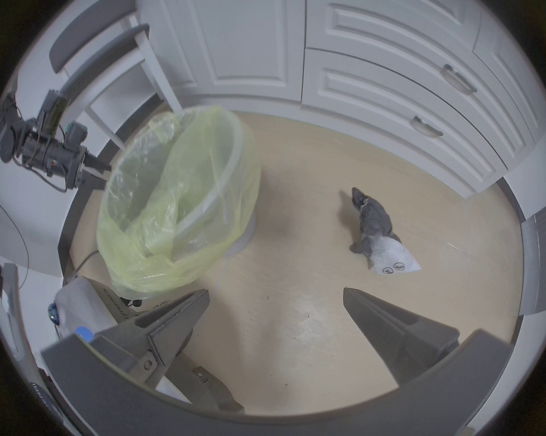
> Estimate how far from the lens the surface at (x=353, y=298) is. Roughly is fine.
The depth is 0.08 metres.
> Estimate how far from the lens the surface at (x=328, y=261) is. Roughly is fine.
The depth is 0.33 metres.
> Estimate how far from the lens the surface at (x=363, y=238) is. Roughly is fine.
The depth is 0.29 metres.
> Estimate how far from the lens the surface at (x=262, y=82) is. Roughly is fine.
The depth is 0.39 metres.
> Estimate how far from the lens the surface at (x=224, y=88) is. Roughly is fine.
The depth is 0.44 metres.
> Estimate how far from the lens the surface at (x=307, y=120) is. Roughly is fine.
The depth is 0.48 metres.
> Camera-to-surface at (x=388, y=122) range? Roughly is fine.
The depth is 0.33 metres.
